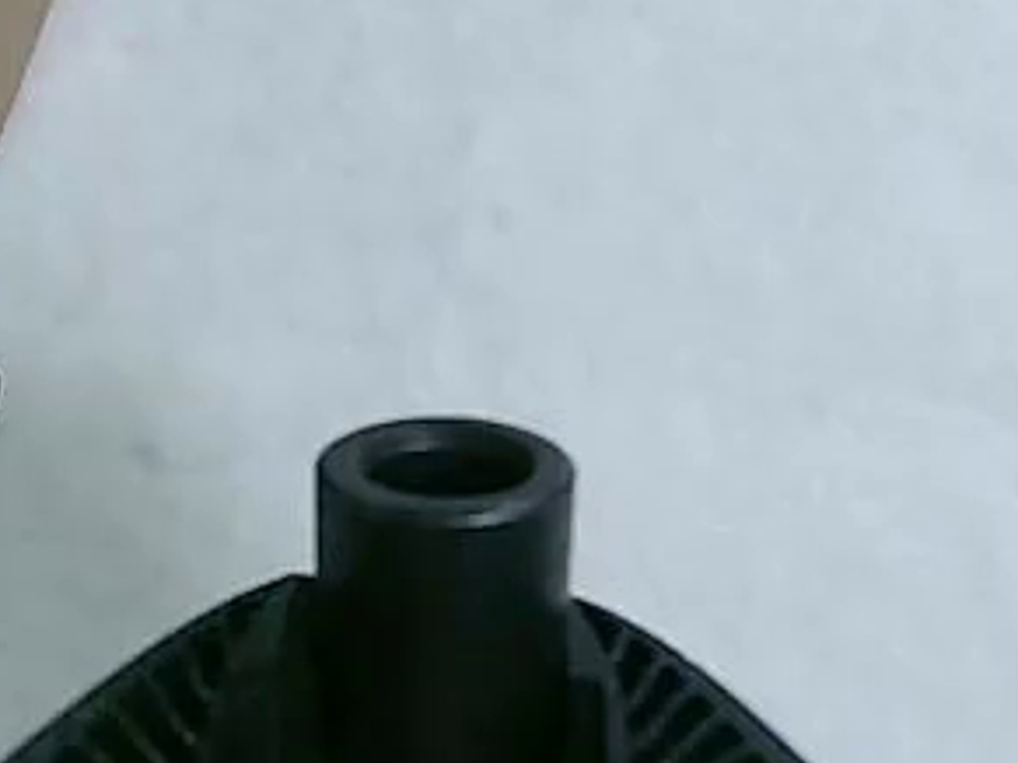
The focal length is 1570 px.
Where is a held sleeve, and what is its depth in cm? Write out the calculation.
Pixel: (446, 533)
Edge pixels: (327, 679), (575, 679)
Size in the image = 575 - 327 = 248 px
Real size: about 2.0 cm
Depth = focal length * real size / size in the image = 1570 * 2.0 / 248 = 12.7 cm
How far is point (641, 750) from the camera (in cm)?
11.2
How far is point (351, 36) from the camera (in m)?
0.23
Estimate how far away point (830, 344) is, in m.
0.22
